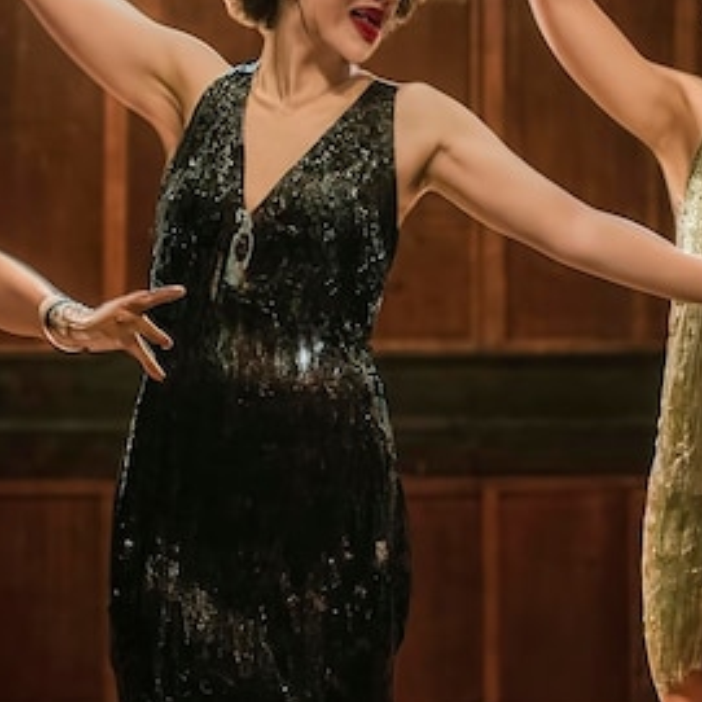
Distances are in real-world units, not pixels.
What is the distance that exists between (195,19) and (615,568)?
172 cm

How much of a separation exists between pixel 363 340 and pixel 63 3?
56 cm

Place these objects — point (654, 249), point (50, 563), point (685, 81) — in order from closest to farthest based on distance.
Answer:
point (654, 249) < point (685, 81) < point (50, 563)

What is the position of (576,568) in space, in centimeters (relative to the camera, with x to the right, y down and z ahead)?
(57, 55, 546)

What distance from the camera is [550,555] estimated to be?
544cm

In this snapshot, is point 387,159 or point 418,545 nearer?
point 387,159

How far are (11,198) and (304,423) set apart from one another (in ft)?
9.53

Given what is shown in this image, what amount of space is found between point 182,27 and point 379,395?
2.79 meters

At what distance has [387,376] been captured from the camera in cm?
538

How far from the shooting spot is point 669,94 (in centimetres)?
319

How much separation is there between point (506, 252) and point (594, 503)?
667 mm

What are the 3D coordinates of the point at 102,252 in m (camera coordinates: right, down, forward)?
(-0.62, -0.24, 5.41)

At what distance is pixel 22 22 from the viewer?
5376 millimetres

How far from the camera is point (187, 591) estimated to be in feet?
8.69

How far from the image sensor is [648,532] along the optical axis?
3.18 meters

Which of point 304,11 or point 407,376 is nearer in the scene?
point 304,11

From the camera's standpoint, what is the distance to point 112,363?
17.6 feet

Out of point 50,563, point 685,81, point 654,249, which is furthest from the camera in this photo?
point 50,563

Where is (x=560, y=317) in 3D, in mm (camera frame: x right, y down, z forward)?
(527, -84, 5470)

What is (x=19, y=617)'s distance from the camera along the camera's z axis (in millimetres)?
5393

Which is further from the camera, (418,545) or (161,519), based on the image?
(418,545)

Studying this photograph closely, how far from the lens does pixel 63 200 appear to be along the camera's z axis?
5401mm

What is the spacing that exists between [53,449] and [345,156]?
2.83 m
